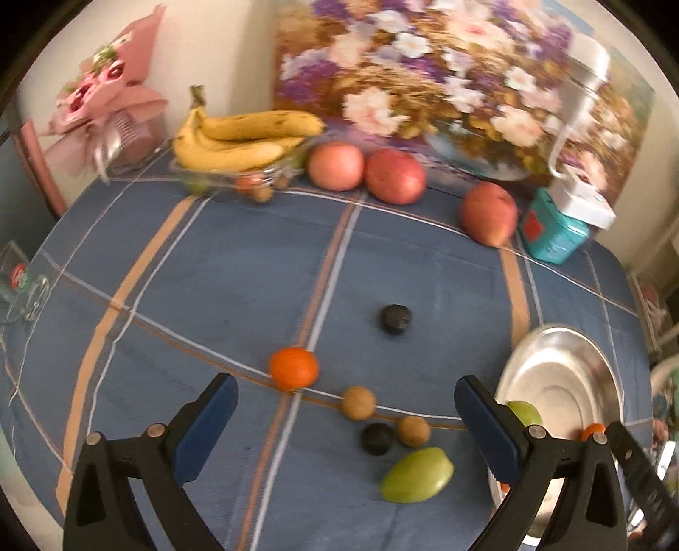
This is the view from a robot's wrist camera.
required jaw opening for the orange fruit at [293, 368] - 35mm
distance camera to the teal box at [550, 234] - 256mm
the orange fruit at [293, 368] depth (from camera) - 174mm
